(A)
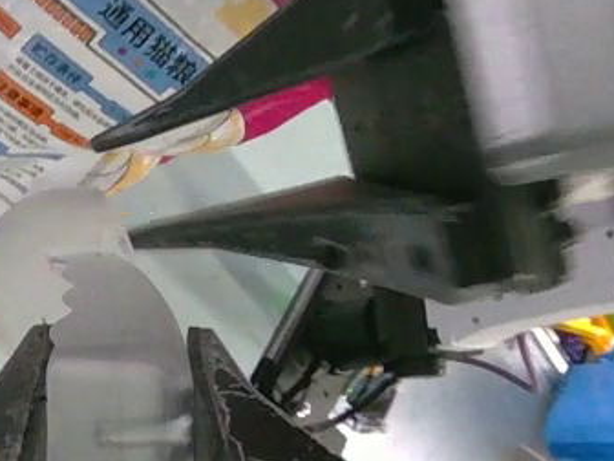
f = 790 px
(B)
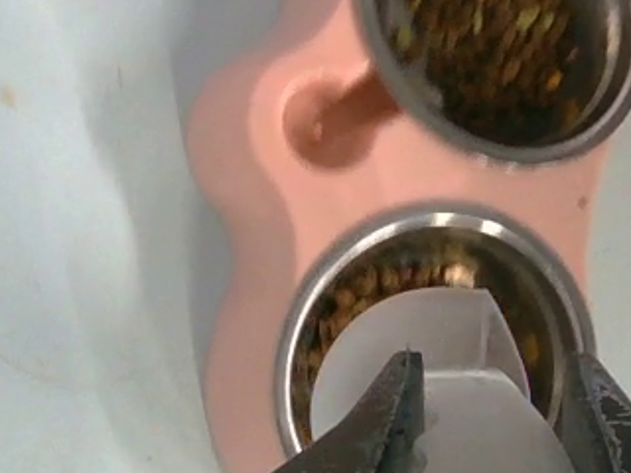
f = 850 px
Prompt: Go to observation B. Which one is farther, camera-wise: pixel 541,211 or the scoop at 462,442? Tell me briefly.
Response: Farther: pixel 541,211

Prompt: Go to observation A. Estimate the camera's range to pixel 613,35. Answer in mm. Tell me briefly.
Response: Pixel 613,35 sits about 119 mm away.

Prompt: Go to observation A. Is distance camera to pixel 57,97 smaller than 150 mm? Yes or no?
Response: No

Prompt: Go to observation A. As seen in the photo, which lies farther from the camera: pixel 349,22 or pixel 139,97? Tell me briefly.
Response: The farther one is pixel 139,97.

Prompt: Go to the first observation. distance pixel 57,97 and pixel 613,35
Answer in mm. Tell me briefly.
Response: About 256 mm.

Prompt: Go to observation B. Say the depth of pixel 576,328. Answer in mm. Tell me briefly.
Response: Roughly 335 mm.

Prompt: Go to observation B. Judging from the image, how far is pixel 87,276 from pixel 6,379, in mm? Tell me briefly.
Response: Roughly 45 mm in a straight line.

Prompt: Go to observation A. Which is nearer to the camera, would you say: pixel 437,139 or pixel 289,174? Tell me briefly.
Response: Pretty sure it's pixel 437,139.

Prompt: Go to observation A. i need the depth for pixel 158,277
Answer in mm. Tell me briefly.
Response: That's 625 mm.

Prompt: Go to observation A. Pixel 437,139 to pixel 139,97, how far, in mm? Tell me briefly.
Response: Roughly 183 mm in a straight line.

